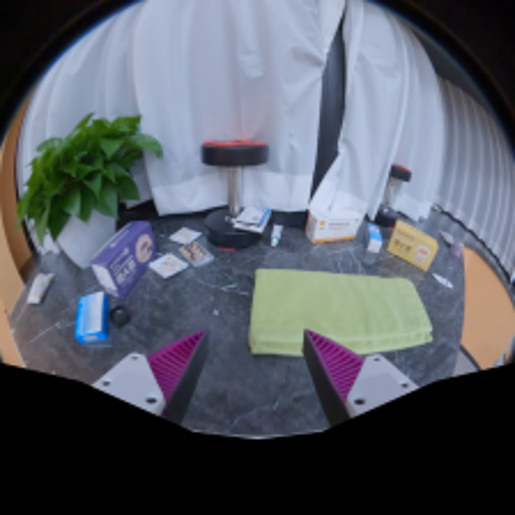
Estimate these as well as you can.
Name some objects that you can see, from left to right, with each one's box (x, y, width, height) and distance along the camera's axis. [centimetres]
- purple box: [92, 221, 62, 78]; 34.8 cm
- black round cap: [110, 306, 21, 20]; 30.6 cm
- small white packet: [149, 253, 40, 25]; 44.9 cm
- small white packet: [170, 228, 32, 16]; 55.8 cm
- small white packet: [179, 241, 35, 26]; 49.6 cm
- green folded towel: [251, 269, 181, 87]; 33.1 cm
- white and orange box: [306, 209, 57, 35]; 53.9 cm
- blue and white box: [366, 223, 16, 30]; 53.5 cm
- yellow box: [386, 221, 53, 50]; 50.2 cm

